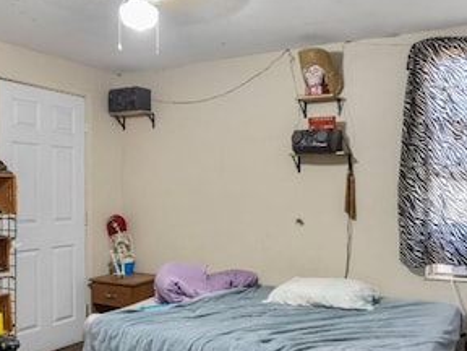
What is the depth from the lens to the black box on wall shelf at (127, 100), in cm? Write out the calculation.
Edges: (107, 101), (152, 98)
Actual span across the view ≈ 38.3 cm
Span in the image = √((152 − 107)² + (101 − 98)²) = 45 px
Focal length ≈ 520 px
Distance from the camera = focal length × actual span ÷ span in the image = 520 × 38.3 ÷ 45 = 442.6 cm
